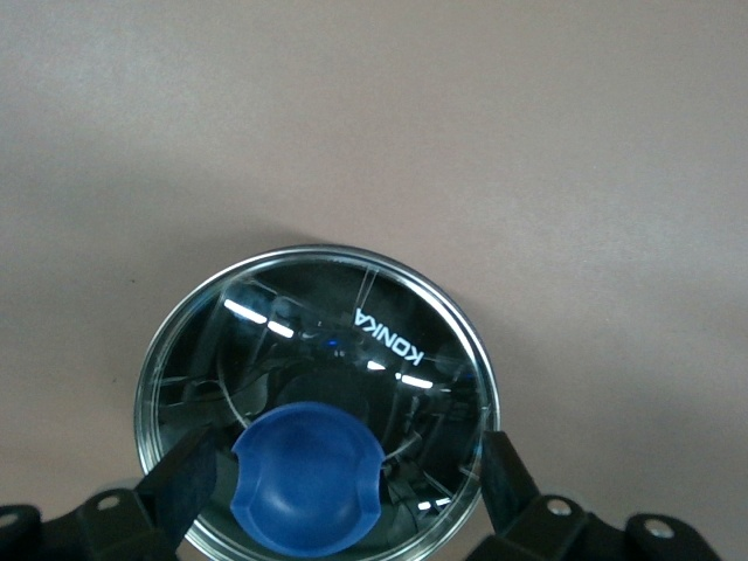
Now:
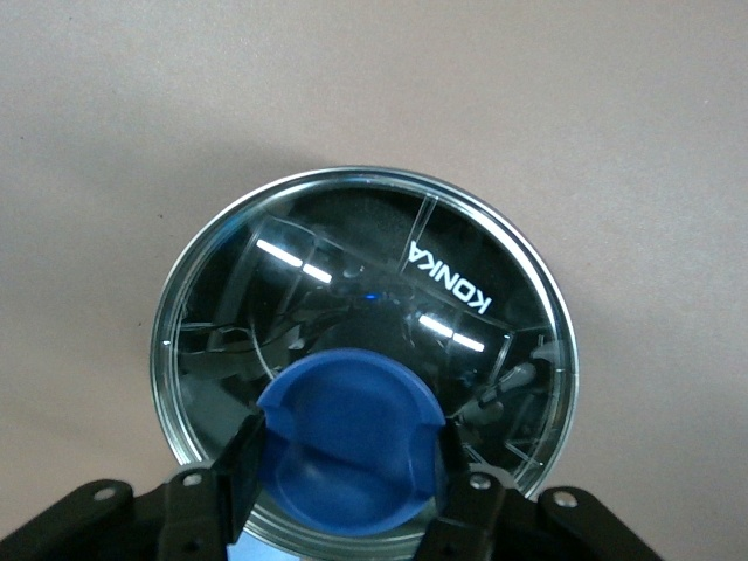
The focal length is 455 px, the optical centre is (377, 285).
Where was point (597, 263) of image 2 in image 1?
[520, 303]
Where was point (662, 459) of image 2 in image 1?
[589, 468]
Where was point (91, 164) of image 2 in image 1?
[66, 236]
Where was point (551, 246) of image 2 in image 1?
[480, 290]
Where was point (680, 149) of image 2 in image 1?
[579, 205]
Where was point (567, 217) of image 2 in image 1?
[492, 265]
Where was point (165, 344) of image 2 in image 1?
[147, 402]
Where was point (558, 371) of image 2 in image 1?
[482, 402]
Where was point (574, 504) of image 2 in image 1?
on the gripper
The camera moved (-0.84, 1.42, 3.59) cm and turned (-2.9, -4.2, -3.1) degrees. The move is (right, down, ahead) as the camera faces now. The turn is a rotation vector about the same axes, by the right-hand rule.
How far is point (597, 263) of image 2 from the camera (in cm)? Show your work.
In image 1: (520, 303)
Lens distortion: small
Without the rotation = (520, 303) rotated by (2.9, 4.2, 3.1) degrees = (557, 289)
Parallax in x = 557 − 597 = -40 px
Pixels from centre = 557 − 377 = 180 px
Depth = (focal length × move right − pixels from centre × move ahead) / parallax = (455 × (-0.84) − 180 × 3.59) / (-40) = (-382.2 − 646.2) / (-40) = -1028.4 / (-40) = 25.7 cm
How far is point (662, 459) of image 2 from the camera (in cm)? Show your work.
In image 1: (589, 468)
Lens distortion: small
Without the rotation = (589, 468) rotated by (2.9, 4.2, 3.1) degrees = (616, 460)
Parallax in x = 616 − 662 = -46 px
Pixels from centre = 616 − 377 = 239 px
Depth = (focal length × move right − pixels from centre × move ahead) / parallax = (455 × (-0.84) − 239 × 3.59) / (-46) = (-382.2 − 858.01) / (-46) = -1240.21 / (-46) = 27.0 cm
